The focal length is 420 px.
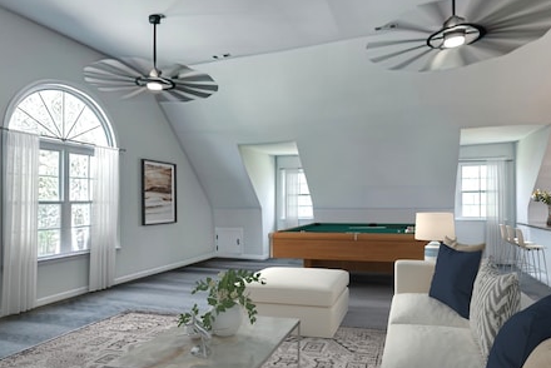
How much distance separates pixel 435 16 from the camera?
2.52m

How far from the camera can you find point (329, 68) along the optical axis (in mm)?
5696

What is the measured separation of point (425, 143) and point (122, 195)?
15.0ft

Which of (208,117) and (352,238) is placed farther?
(208,117)

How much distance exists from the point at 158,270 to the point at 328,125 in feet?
11.8

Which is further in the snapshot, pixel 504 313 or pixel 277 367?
pixel 277 367

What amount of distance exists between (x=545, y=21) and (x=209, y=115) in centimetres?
521

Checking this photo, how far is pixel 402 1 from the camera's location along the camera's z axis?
4119 mm

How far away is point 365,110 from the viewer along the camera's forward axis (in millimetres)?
6191

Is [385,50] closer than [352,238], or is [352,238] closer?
[385,50]

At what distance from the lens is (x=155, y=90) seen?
3863 mm

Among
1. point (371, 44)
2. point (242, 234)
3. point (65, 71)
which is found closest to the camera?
point (371, 44)

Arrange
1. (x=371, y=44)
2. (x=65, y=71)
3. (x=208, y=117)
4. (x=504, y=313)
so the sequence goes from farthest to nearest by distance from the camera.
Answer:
(x=208, y=117), (x=65, y=71), (x=371, y=44), (x=504, y=313)

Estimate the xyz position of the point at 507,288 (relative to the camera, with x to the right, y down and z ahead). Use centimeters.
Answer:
(105, 47, 188)

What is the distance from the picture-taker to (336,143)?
6.79 meters

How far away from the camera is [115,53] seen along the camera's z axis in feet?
18.8

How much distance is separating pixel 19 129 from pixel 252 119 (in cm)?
332

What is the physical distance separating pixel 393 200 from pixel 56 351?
559cm

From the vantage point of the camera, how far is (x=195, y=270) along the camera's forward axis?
280 inches

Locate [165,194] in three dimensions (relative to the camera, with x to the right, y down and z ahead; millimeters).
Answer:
(-1838, 182, 7017)

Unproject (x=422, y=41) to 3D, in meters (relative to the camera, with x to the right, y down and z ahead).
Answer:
(1.00, -0.96, 2.85)

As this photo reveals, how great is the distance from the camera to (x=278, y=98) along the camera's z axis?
637cm

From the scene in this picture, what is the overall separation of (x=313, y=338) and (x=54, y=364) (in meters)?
2.02
